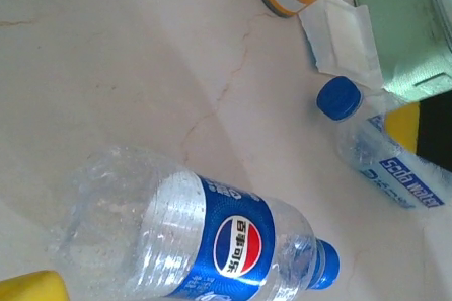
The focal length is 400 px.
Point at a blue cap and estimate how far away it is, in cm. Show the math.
Position in the image: (341, 96)
Edge pixels: (324, 114), (354, 84)
Span in pixels = √((354 − 324)² + (114 − 84)²) = 42 px
Real span ≈ 3.1 cm
Distance from the camera = focal length × real span ÷ span in pixels = 400 × 3.1 ÷ 42 = 29.5 cm
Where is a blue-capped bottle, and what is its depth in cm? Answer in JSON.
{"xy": [151, 229], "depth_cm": 15.0}
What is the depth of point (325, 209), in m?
0.31
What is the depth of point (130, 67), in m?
0.23
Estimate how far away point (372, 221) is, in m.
0.34
